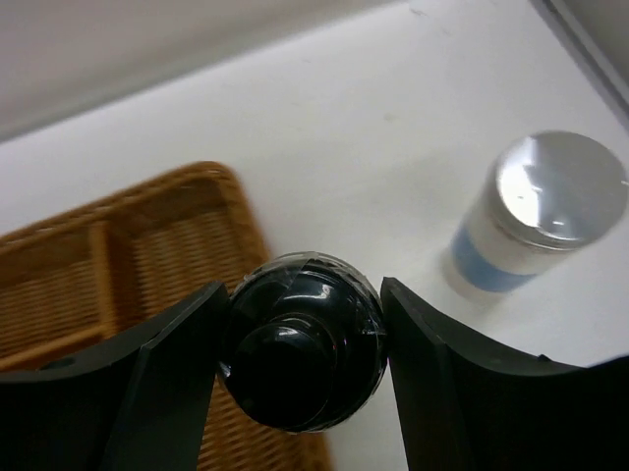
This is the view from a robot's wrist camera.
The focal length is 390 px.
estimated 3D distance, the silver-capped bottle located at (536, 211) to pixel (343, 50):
0.31 m
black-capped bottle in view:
true
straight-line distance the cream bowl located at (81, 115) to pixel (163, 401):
can't see any cream bowl
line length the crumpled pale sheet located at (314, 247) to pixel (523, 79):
not in the image
